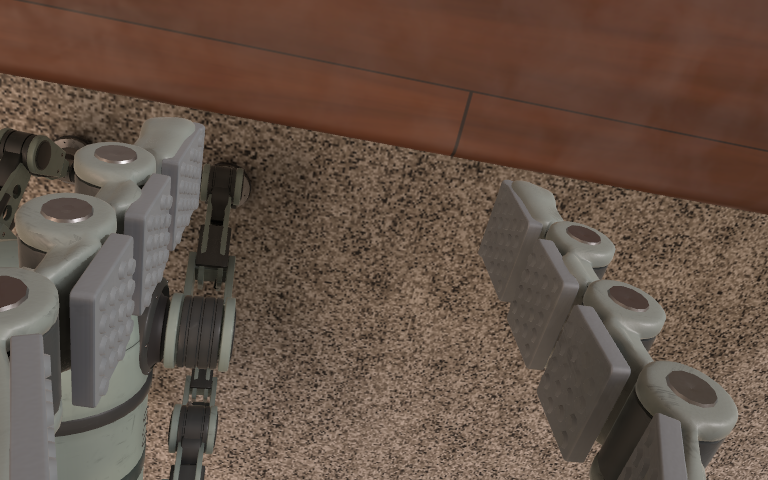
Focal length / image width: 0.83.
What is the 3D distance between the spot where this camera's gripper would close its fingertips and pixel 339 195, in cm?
112.3

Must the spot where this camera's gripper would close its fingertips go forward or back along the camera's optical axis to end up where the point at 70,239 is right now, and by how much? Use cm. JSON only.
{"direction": "back", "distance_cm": 5.0}

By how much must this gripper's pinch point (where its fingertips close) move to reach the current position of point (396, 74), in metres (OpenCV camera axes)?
(0.016, -0.102, 0.265)

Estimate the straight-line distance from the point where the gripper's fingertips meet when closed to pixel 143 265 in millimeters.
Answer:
50

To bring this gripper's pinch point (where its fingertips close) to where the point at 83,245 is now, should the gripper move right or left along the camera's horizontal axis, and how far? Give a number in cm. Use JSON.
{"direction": "left", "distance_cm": 3.9}

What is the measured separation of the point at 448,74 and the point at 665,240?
43.34 inches

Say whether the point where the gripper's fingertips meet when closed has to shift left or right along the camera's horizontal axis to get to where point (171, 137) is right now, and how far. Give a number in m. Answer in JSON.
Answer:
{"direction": "left", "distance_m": 0.038}

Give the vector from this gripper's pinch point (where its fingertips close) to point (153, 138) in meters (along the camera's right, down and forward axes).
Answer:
(-0.042, -0.017, -0.012)

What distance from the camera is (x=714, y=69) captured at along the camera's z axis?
425mm

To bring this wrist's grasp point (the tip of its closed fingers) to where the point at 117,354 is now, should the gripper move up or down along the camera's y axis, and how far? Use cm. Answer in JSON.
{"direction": "down", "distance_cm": 2.3}

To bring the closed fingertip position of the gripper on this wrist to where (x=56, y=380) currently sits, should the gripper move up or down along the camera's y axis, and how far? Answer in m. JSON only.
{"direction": "down", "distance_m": 0.025}

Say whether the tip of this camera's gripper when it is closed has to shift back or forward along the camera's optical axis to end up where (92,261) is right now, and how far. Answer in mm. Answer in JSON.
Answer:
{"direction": "back", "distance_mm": 53}

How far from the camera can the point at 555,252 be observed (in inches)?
5.24

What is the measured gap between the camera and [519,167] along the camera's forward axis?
1.490 ft

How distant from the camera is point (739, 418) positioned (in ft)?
5.305

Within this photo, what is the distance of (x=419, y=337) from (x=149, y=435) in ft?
2.257

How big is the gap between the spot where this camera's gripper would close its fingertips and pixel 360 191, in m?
1.120

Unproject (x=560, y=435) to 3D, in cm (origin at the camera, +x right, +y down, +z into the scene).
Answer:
(3.1, 3.5, 11.3)

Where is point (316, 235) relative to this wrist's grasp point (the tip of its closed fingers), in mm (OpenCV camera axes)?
(-130, -5, 1155)

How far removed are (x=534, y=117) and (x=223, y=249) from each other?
63.9 centimetres
